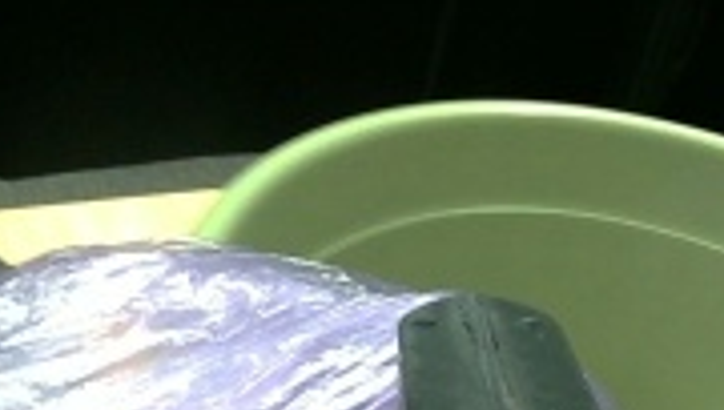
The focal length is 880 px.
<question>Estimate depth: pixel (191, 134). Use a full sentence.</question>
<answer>The depth of pixel (191, 134) is 5.2 feet.</answer>
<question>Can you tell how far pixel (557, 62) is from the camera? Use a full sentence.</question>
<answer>The depth of pixel (557, 62) is 5.4 feet.</answer>
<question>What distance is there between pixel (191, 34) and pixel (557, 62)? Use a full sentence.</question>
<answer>The distance of pixel (191, 34) from pixel (557, 62) is about 2.2 feet.</answer>
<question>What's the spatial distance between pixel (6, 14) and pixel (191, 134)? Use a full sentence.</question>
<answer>distance from pixel (6, 14) to pixel (191, 134) is roughly 1.1 feet</answer>
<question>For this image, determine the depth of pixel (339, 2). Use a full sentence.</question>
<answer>From the viewpoint of this photo, pixel (339, 2) is 5.0 feet away.</answer>
